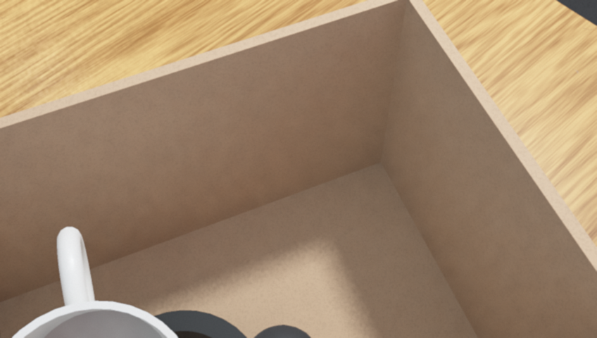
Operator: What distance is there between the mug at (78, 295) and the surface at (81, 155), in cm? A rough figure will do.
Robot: Roughly 9cm.
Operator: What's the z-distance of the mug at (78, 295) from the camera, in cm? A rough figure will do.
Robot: Roughly 26cm.
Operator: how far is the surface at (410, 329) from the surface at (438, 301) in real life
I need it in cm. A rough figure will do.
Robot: Roughly 3cm.
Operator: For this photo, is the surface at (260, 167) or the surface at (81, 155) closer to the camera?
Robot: The surface at (81, 155).
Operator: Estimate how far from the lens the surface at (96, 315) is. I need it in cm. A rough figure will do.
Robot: Roughly 33cm.
